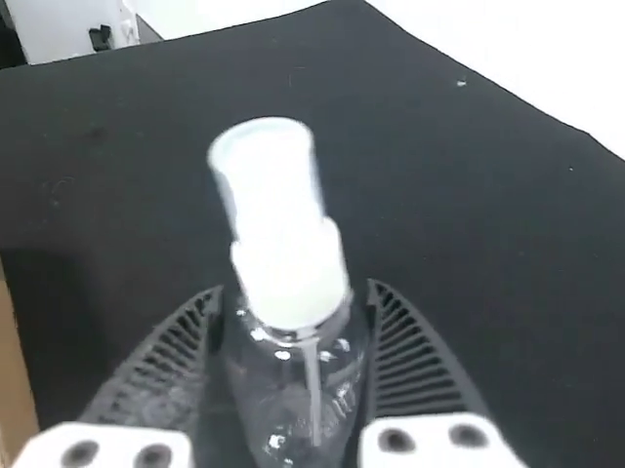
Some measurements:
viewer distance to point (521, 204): 0.27 m.
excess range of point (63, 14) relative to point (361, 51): 1.02 m.
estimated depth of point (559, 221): 0.27 m.
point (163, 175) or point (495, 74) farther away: Point (495, 74).
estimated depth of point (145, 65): 0.36 m.
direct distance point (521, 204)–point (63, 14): 1.59 m.
